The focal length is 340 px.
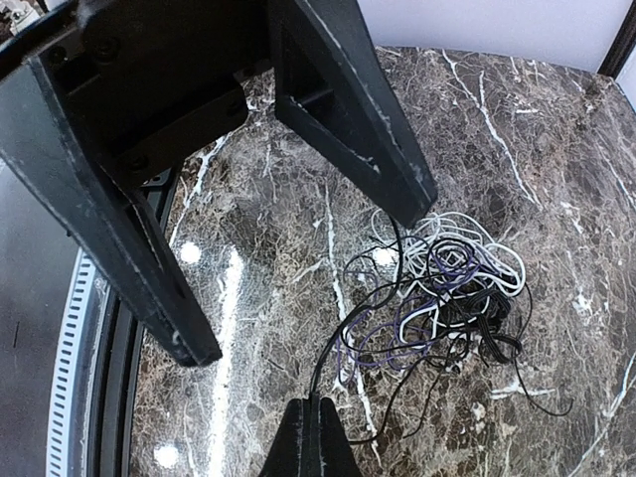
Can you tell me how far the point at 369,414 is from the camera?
0.264 m

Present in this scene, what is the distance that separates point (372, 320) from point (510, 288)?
0.128m

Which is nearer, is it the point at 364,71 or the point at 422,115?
the point at 364,71

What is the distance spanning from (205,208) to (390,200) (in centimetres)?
32.2

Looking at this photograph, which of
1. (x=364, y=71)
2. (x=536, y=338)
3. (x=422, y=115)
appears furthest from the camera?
(x=422, y=115)

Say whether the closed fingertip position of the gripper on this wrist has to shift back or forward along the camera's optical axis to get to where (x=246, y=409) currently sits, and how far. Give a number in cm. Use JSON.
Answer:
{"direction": "forward", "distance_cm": 18.4}

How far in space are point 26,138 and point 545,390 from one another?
0.377m

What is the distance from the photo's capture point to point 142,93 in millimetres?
87

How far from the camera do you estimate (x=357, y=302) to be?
1.006 ft

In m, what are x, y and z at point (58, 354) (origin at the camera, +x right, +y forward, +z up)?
(-0.297, 0.313, -0.136)

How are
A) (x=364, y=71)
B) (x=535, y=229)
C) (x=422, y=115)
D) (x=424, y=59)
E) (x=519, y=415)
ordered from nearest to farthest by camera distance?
(x=364, y=71) < (x=519, y=415) < (x=535, y=229) < (x=422, y=115) < (x=424, y=59)

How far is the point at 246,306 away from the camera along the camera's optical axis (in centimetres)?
31.7

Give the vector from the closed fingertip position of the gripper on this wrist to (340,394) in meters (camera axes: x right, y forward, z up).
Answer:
(0.027, 0.181, -0.082)

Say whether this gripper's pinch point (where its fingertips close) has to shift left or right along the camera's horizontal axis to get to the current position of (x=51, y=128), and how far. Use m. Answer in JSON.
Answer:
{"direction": "left", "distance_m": 0.052}

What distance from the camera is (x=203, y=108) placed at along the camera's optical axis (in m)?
0.107

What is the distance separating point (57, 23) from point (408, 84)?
43.6 centimetres

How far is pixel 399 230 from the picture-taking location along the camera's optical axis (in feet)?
1.081

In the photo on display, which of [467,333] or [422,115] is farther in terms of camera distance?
[422,115]

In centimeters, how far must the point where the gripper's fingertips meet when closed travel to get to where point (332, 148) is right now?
7.9

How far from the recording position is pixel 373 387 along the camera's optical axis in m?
0.273

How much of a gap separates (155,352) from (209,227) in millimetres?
145

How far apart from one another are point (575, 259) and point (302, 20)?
0.373 meters

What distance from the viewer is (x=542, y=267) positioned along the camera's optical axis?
0.293 m

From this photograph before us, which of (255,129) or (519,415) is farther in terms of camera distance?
(255,129)

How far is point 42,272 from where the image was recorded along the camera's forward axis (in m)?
0.362

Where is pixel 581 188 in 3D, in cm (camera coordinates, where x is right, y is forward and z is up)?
(33.5, 32.2, 6.3)

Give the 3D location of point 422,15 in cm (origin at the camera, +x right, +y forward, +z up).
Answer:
(17.9, 43.4, 35.0)
